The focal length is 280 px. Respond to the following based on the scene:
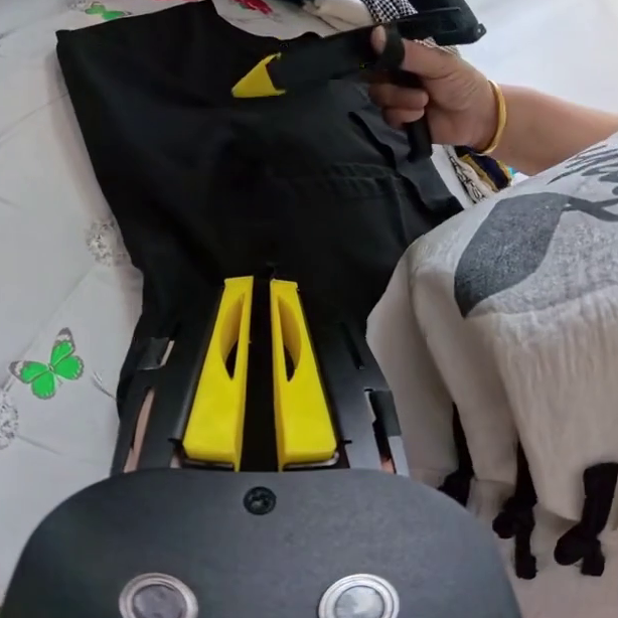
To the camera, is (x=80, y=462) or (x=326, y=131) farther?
(x=326, y=131)

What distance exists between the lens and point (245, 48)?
0.286m

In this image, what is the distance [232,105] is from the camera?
0.262 metres

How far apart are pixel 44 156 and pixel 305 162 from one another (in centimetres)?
28.5

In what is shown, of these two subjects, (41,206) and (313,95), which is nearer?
(41,206)

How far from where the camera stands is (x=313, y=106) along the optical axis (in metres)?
0.356

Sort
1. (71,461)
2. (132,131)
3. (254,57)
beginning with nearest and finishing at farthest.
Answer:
(71,461) < (132,131) < (254,57)

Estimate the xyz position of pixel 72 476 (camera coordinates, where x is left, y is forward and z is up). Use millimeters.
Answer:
(149, 126, -117)

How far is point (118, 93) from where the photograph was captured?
170 mm

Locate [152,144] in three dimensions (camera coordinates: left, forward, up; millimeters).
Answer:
(132, 192, 141)

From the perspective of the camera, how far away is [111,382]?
160 millimetres

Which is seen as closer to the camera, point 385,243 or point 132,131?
point 132,131

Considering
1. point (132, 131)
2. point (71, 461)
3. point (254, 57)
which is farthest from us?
point (254, 57)

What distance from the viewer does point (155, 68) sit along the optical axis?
19.4 centimetres

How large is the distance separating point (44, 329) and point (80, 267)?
0.052 meters

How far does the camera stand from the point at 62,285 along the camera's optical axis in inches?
5.82

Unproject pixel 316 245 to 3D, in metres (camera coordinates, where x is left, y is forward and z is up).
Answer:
(-0.009, 0.309, 0.070)

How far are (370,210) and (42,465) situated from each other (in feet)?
1.471

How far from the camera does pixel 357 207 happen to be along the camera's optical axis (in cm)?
37.0

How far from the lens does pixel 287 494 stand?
52mm

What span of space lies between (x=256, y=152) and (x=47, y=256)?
0.231m

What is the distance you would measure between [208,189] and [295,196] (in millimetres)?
107

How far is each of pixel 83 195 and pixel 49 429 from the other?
17.5cm
